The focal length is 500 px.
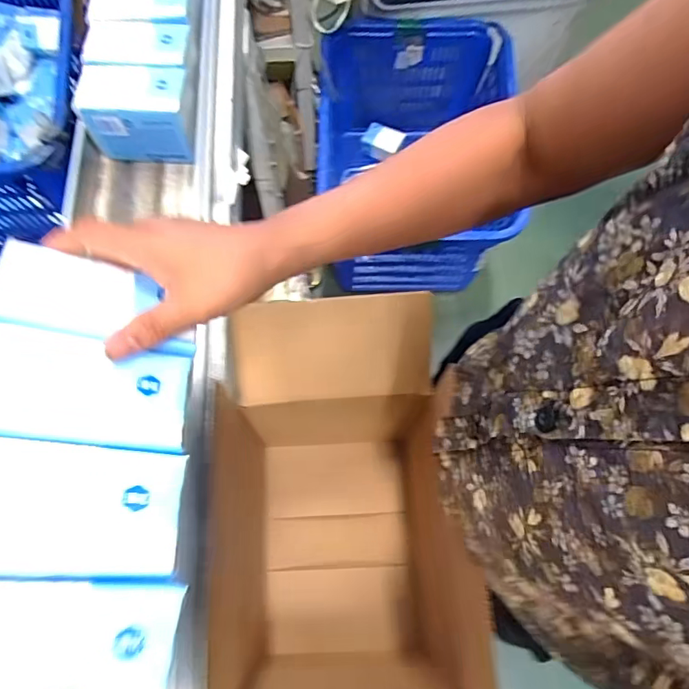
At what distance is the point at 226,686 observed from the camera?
0.594 metres

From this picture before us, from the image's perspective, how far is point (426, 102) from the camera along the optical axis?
5.635 ft

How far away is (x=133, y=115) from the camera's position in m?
0.575

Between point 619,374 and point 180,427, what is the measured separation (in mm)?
229

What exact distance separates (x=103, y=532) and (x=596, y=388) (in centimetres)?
24.9

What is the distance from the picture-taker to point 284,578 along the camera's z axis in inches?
30.65

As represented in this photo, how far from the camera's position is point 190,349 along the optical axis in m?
0.317

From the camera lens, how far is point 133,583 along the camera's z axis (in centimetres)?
23.6

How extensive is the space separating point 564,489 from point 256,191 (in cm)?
99.7

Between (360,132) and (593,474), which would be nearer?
(593,474)

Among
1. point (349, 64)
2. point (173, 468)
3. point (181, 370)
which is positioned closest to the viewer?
point (173, 468)

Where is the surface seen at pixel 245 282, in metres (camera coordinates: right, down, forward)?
(-0.062, -0.038, 0.317)

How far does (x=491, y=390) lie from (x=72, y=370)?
254mm

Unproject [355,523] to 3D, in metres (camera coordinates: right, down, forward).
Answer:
(0.017, 0.298, 0.823)

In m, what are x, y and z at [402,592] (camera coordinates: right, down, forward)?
(0.091, 0.393, 0.784)

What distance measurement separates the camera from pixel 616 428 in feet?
0.769

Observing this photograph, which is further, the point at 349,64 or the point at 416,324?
the point at 349,64

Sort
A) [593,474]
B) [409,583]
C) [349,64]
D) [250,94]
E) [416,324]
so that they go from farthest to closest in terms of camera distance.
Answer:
[349,64], [250,94], [409,583], [416,324], [593,474]

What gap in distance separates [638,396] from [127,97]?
587 millimetres

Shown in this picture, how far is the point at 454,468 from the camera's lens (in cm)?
37.8

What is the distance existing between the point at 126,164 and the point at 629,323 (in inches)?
24.74

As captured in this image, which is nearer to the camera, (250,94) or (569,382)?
(569,382)

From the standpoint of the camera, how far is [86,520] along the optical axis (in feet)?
0.792
